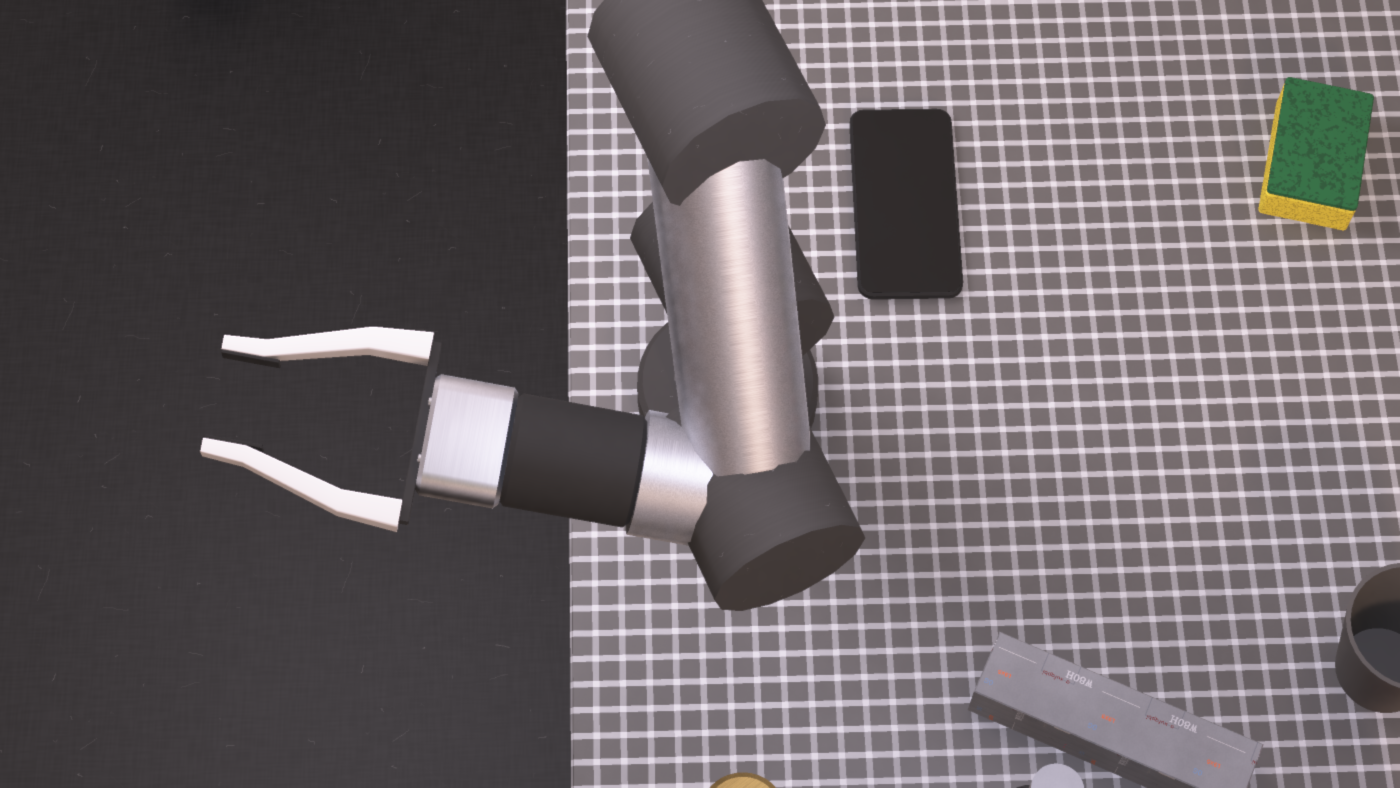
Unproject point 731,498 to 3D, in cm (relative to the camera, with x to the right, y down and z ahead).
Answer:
(1.8, 6.0, 138.9)

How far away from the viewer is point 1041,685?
5.224 feet

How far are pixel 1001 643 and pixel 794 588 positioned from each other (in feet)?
0.710

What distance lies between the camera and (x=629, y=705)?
5.338 ft

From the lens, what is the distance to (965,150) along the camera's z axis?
181.4 centimetres

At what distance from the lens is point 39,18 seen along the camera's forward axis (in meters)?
2.680

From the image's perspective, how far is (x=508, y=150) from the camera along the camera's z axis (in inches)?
102.76

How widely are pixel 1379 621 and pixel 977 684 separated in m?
0.284

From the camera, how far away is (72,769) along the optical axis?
2.313 m

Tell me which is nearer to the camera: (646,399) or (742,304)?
(742,304)

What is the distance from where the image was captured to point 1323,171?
5.796 feet

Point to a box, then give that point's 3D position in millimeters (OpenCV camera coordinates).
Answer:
(1108,722), at (266, 214, 1582)

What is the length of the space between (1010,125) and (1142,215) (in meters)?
0.121

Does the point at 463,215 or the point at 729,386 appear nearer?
the point at 729,386

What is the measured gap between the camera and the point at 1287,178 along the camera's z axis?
1764 millimetres

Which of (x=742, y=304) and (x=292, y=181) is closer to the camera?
(x=742, y=304)

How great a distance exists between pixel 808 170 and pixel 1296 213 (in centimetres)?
35.9

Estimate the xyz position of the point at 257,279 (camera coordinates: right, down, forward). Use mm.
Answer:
(-464, -120, 2541)
